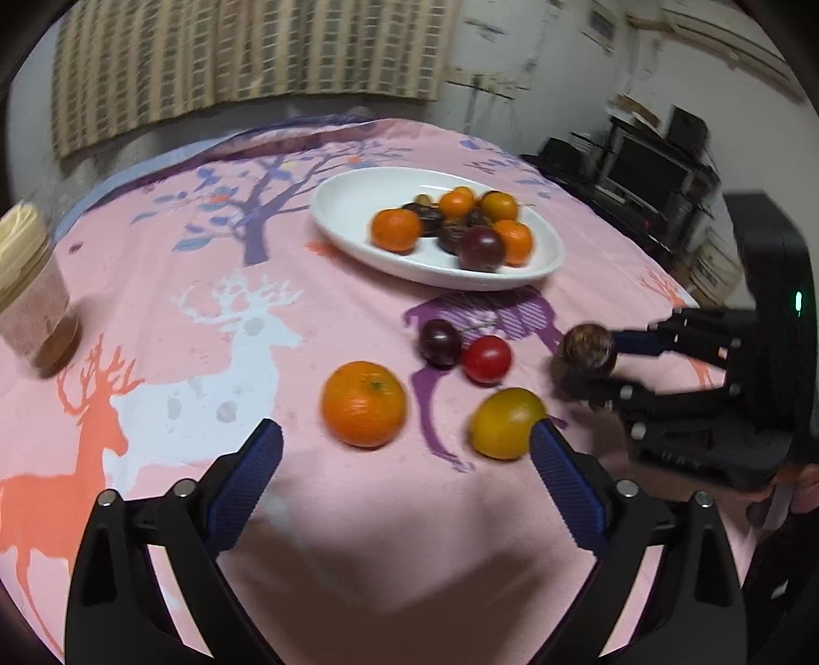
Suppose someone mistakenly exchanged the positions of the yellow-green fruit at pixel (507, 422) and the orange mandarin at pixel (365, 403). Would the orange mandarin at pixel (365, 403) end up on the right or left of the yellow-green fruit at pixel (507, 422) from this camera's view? Right
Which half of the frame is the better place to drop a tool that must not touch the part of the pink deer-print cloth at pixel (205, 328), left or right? Right
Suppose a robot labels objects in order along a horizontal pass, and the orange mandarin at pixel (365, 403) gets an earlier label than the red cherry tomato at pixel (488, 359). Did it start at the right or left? Left
